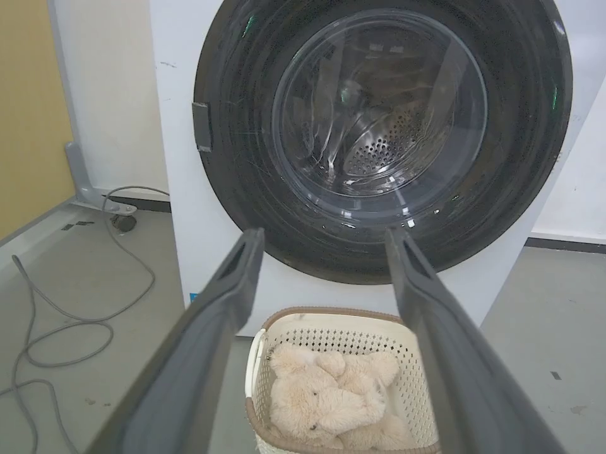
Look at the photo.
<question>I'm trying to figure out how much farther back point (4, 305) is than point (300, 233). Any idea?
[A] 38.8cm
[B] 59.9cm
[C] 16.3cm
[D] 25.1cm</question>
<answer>D</answer>
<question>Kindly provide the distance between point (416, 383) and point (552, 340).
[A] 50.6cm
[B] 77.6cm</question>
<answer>A</answer>
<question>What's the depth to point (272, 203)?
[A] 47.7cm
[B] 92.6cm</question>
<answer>A</answer>
